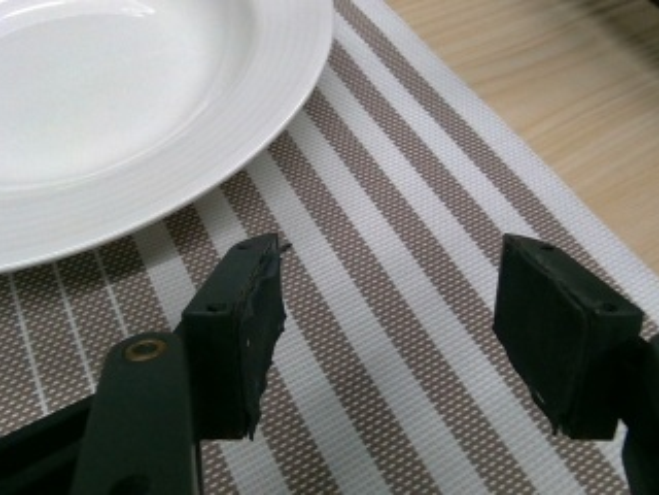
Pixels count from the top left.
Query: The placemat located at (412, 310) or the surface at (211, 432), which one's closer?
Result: The surface at (211, 432).
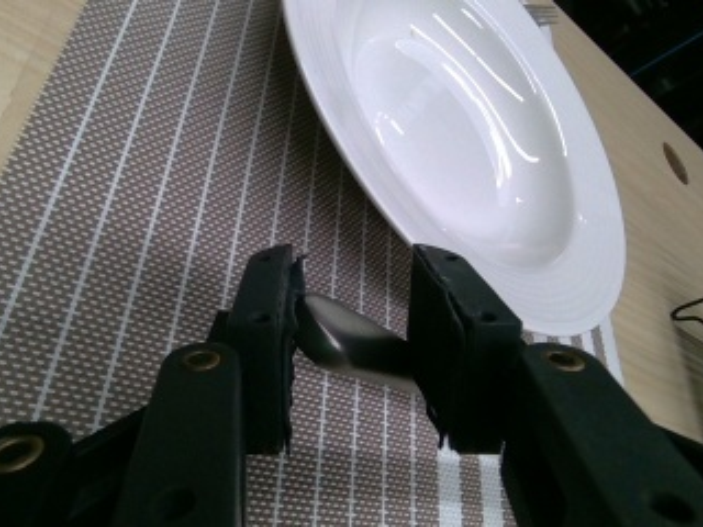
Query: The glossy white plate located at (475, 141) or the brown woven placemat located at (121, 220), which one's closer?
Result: The brown woven placemat.
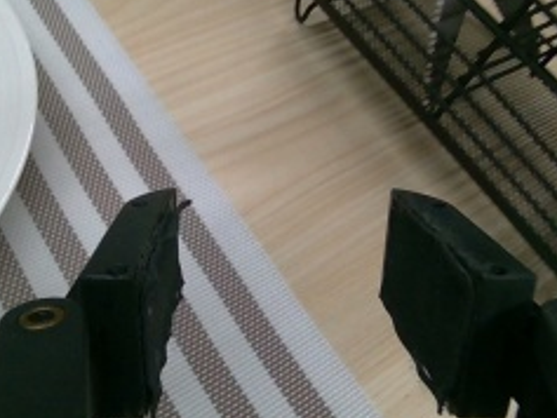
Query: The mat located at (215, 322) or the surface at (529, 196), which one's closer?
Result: The mat located at (215, 322).
